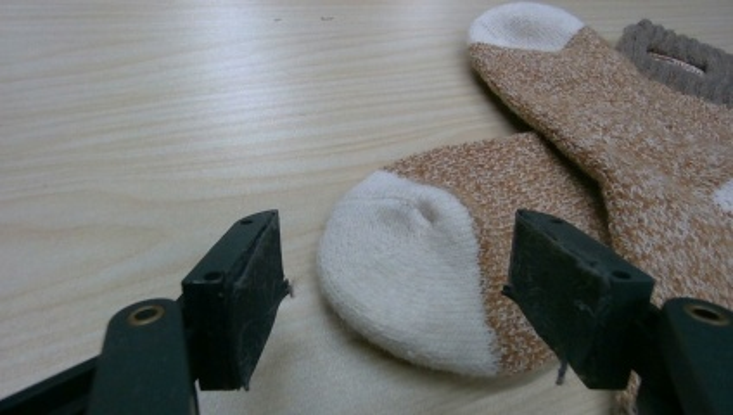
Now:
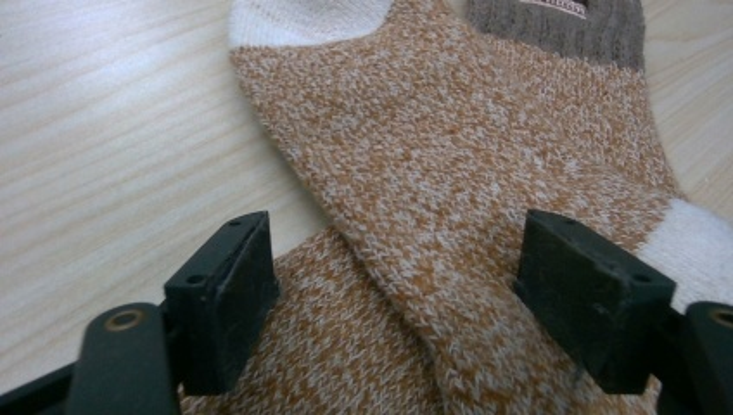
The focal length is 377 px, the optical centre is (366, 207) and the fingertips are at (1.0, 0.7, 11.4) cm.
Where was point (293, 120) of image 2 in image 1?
[510, 79]
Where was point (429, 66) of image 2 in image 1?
[598, 68]
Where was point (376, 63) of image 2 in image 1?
[563, 62]
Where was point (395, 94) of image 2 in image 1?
[574, 77]
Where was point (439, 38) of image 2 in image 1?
[604, 57]
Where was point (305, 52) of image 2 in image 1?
[517, 50]
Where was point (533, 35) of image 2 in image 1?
[662, 78]
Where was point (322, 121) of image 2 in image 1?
[529, 83]
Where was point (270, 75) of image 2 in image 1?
[497, 57]
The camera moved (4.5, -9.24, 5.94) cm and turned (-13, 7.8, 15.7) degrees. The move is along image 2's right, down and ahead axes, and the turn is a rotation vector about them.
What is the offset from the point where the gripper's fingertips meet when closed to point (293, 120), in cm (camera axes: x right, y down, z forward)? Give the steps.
Match in image 1: (510, 79)
Lens distortion: small
With the camera's turn undone = (510, 79) rotated by (13, -7.8, -15.7) degrees = (413, -50)
Disparity in y = -50 − 120 = -170 px
Pixels from centre = -50 − 207 = -257 px
Depth = (focal length × move down − pixels from centre × move ahead) / disparity = (377 × (-9.24) − (-257) × 5.94) / (-170) = (-3483.48 − (-1526.58)) / (-170) = -1956.9 / (-170) = 11.5 cm
Right of the camera = (x − centre x) × depth / focal length = (293 − 366) × 11.5 / 377 = -2.2 cm
Down from the camera = (y − centre y) × depth / focal length = (120 − 207) × 11.5 / 377 = -2.7 cm
Offset = (right, down, depth) − fingertips = (-2.2, -2.7, 11.5) − (1.0, 0.7, 11.4) = (-3.2, -3.4, 0.1) cm
Between the fingers? no
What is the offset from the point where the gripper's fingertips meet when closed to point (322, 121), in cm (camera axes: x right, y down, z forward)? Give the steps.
Match in image 1: (529, 83)
Lens distortion: small
With the camera's turn undone = (529, 83) rotated by (13, -7.8, -15.7) degrees = (433, -50)
Disparity in y = -50 − 121 = -171 px
Pixels from centre = -50 − 207 = -257 px
Depth = (focal length × move down − pixels from centre × move ahead) / disparity = (377 × (-9.24) − (-257) × 5.94) / (-171) = (-3483.48 − (-1526.58)) / (-171) = -1956.9 / (-171) = 11.4 cm
Right of the camera = (x − centre x) × depth / focal length = (322 − 366) × 11.4 / 377 = -1.3 cm
Down from the camera = (y − centre y) × depth / focal length = (121 − 207) × 11.4 / 377 = -2.6 cm
Offset = (right, down, depth) − fingertips = (-1.3, -2.6, 11.4) − (1.0, 0.7, 11.4) = (-2.3, -3.3, 0.0) cm
Between the fingers? no
